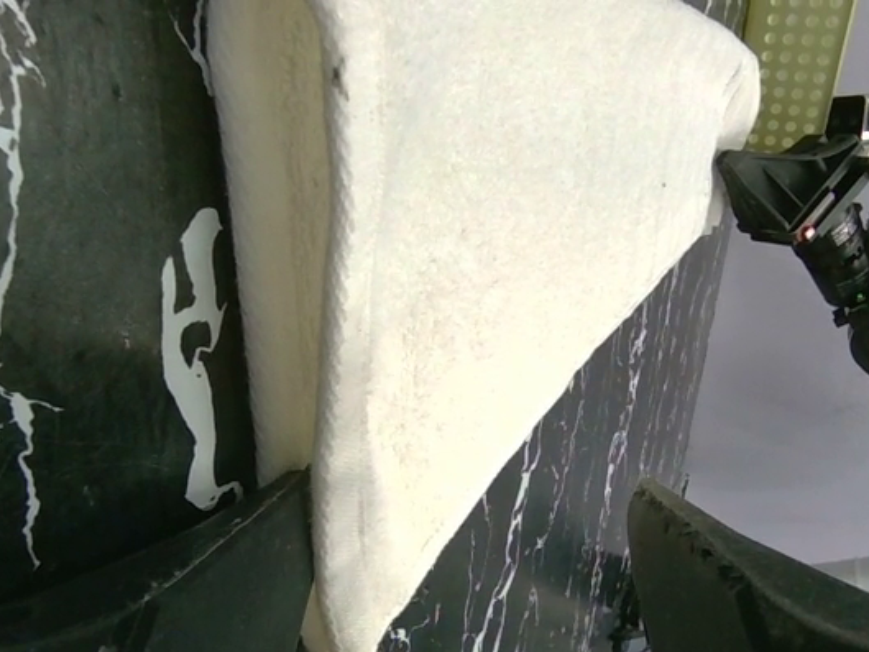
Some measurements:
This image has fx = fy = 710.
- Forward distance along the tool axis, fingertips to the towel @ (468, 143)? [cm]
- Around 7.6 cm
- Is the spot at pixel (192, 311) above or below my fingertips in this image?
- Above
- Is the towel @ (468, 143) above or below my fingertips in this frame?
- Above
